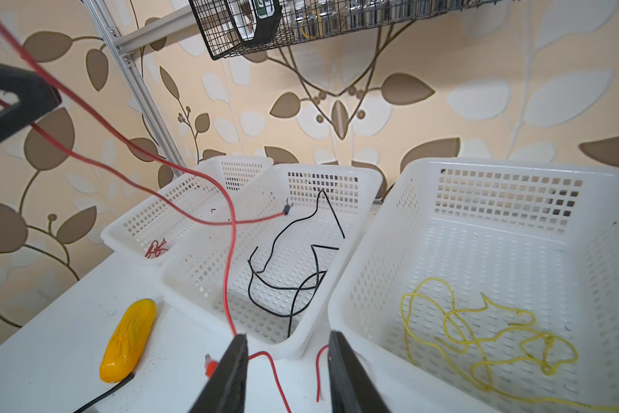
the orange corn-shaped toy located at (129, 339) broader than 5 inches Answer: no
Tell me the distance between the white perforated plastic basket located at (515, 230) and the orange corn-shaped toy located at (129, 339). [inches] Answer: 24.5
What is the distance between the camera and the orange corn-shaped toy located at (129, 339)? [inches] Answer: 14.7
